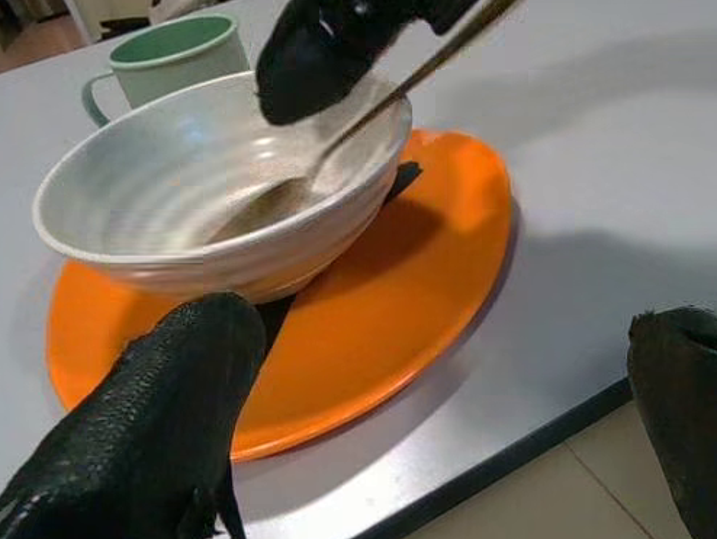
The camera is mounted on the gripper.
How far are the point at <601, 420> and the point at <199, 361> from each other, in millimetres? around 176 mm
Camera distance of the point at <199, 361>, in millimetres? around 76 mm
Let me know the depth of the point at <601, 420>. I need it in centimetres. around 20.8 cm
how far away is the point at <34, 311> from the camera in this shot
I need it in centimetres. around 30.7 cm
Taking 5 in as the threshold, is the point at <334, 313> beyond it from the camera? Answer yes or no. yes
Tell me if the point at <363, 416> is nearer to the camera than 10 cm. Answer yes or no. no
